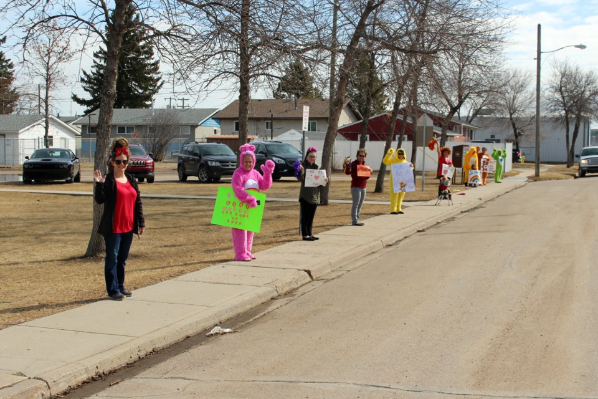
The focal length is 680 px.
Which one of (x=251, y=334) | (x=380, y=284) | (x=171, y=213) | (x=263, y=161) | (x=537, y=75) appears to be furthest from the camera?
(x=537, y=75)

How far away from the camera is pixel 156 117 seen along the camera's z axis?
63.0 meters

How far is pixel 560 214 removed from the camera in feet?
58.7

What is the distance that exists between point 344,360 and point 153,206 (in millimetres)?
14463

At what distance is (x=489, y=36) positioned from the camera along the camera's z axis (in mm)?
18109

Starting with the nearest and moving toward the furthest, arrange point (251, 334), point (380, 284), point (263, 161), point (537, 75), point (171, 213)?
point (251, 334) < point (380, 284) < point (171, 213) < point (263, 161) < point (537, 75)

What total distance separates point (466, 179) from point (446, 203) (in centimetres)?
1054

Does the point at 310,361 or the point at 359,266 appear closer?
the point at 310,361

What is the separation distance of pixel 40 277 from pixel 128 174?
84.4 inches

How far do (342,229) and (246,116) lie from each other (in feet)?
13.6

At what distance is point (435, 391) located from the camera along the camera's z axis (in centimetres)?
515

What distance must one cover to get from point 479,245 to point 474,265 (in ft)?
7.04

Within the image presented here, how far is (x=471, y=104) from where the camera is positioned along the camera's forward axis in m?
41.6

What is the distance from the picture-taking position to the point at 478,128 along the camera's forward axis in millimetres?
74125

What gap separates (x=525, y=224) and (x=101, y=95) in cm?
1012

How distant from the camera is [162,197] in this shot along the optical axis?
22.6 meters

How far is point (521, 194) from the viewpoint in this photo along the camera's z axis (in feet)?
87.3

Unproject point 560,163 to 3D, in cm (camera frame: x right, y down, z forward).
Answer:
(2958, -405, 7631)

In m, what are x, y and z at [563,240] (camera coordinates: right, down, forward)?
(5.15, 0.80, 13.17)

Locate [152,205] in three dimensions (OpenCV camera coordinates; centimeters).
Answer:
(-434, 17, 1997)

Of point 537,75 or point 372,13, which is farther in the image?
point 537,75

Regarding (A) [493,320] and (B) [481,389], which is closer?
(B) [481,389]

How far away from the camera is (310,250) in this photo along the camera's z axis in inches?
474
